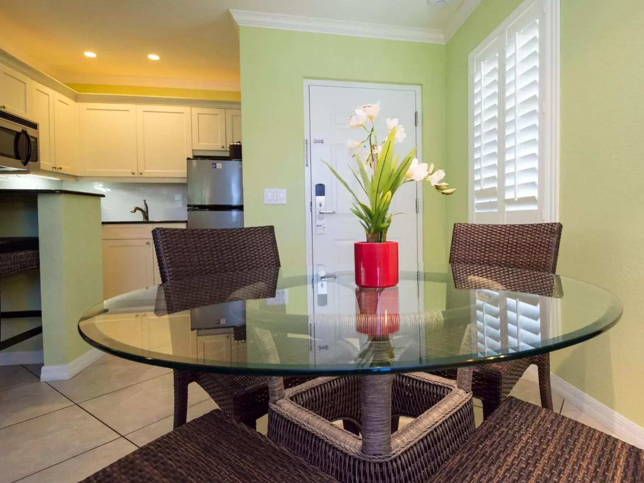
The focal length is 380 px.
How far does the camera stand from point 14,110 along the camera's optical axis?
3.39 meters

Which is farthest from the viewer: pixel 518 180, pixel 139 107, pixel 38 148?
pixel 139 107

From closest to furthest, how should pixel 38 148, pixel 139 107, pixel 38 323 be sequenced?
pixel 38 323 → pixel 38 148 → pixel 139 107

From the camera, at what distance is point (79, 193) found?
94.6 inches

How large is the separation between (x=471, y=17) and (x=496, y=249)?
75.8 inches

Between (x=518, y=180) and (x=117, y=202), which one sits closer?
(x=518, y=180)

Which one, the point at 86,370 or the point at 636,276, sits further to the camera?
the point at 86,370

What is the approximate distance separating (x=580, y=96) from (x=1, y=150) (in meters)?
4.04

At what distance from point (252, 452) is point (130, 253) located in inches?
149

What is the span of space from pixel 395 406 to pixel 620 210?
1223 millimetres

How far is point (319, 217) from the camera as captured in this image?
291 centimetres

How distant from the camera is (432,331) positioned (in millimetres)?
673

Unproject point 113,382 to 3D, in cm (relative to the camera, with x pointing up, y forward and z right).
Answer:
(-81, 220, -119)

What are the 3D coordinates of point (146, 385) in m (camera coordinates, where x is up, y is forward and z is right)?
(-0.81, 2.16, -0.99)

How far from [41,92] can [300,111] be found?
8.83ft

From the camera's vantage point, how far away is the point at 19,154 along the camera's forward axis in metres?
3.32

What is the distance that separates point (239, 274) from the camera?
1429 mm

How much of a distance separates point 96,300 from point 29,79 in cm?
241

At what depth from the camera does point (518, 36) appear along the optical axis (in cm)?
205

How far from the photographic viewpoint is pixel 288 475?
0.61 m

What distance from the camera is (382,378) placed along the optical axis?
2.46 feet

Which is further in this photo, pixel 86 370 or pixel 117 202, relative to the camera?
pixel 117 202

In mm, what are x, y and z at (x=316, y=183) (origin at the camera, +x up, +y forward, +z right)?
(448, 2898, -37)
